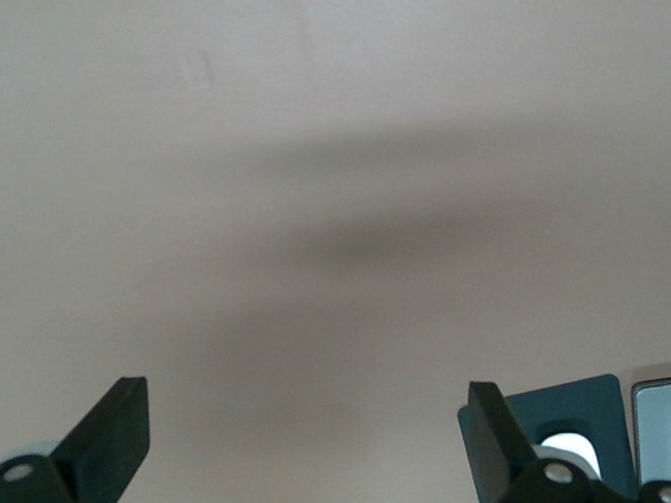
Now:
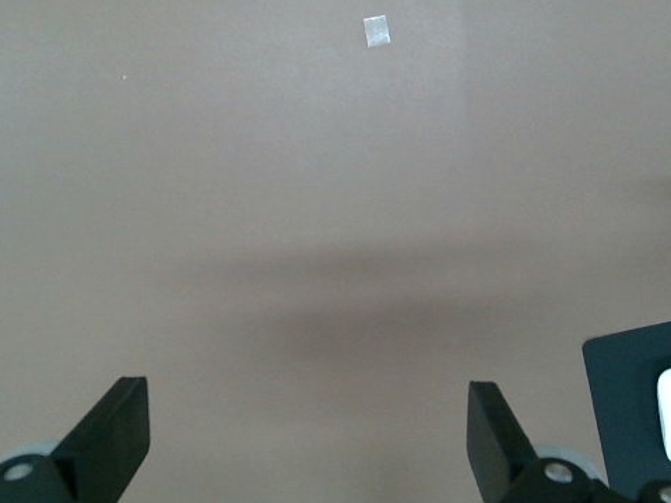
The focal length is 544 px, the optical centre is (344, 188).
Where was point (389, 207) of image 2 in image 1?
[231, 276]
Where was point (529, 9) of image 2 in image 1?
[379, 41]
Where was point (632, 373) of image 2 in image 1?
hidden
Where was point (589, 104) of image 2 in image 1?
[456, 153]
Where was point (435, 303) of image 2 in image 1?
[292, 376]
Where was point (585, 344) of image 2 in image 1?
[460, 414]
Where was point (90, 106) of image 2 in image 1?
out of view
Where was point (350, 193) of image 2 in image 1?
[185, 261]
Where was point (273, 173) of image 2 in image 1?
[95, 242]
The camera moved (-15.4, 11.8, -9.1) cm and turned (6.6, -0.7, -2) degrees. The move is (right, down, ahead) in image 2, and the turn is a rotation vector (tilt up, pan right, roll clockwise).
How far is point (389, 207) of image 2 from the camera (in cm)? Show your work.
Same point in image 1: (231, 276)
Lens distortion: small
With the camera's turn undone = (231, 276) rotated by (-6.6, 0.7, 2) degrees = (231, 337)
Parallax in x = 231 - 389 = -158 px
Pixels from centre = 231 - 344 = -113 px
Depth = (focal length * move right - pixels from centre * move ahead) / parallax = (544 * (-15.4) - (-113) * (-9.1)) / (-158) = (-8377.6 - 1028.3) / (-158) = -9405.9 / (-158) = 59.5 cm
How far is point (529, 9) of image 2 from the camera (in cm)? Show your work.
Same point in image 1: (379, 41)
Lens distortion: small
With the camera's turn undone = (379, 41) rotated by (-6.6, 0.7, 2) degrees = (389, 108)
Parallax in x = 389 - 529 = -140 px
Pixels from centre = 389 - 344 = 45 px
Depth = (focal length * move right - pixels from centre * move ahead) / parallax = (544 * (-15.4) - 45 * (-9.1)) / (-140) = (-8377.6 - (-409.5)) / (-140) = -7968.1 / (-140) = 56.9 cm
